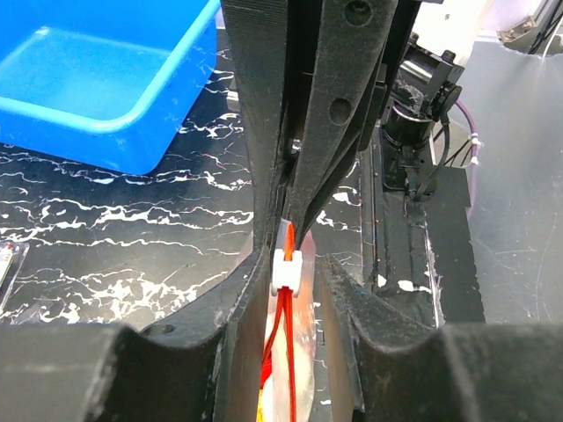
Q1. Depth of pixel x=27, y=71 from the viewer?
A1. 62 centimeters.

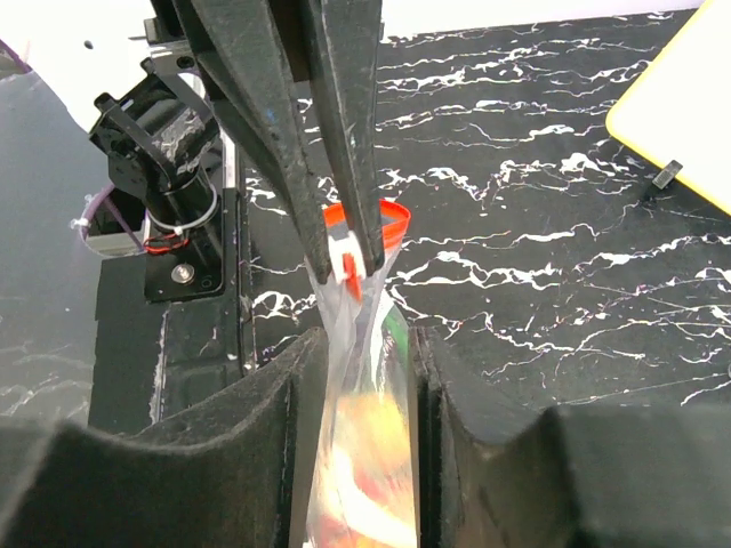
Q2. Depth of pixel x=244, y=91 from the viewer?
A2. 12 centimeters.

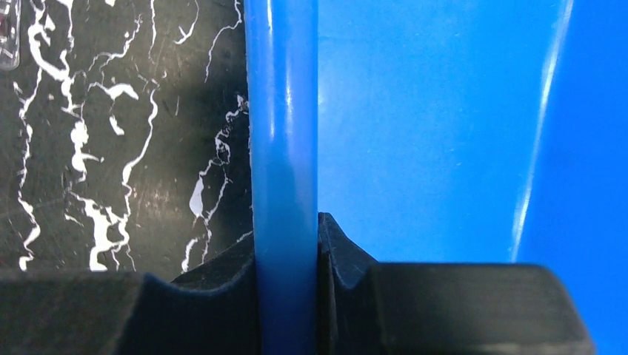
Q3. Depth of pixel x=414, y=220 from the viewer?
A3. 25 centimeters.

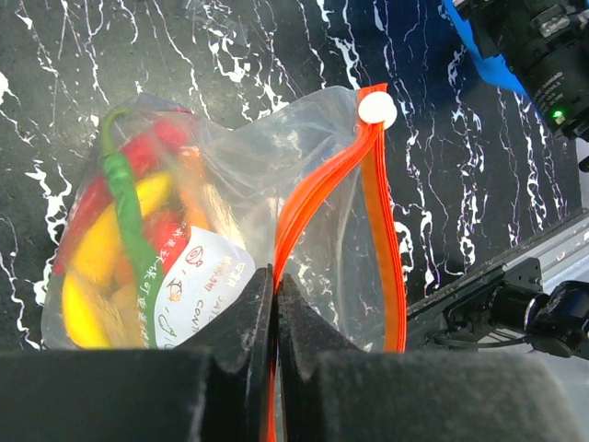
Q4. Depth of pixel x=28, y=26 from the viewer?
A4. 29 centimeters.

